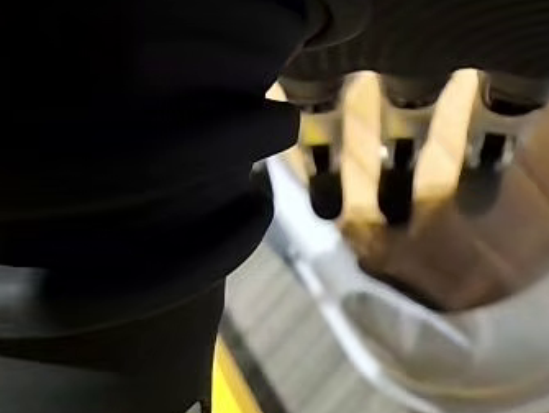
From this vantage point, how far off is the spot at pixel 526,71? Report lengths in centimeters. around 8.9 cm
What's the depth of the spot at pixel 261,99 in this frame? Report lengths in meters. around 0.064 m
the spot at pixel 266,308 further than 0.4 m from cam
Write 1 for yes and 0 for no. 1
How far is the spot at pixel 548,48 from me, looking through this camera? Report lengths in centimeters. around 8.1 cm
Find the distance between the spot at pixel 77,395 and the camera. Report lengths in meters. around 0.069 m
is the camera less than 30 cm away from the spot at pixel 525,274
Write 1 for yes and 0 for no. 1
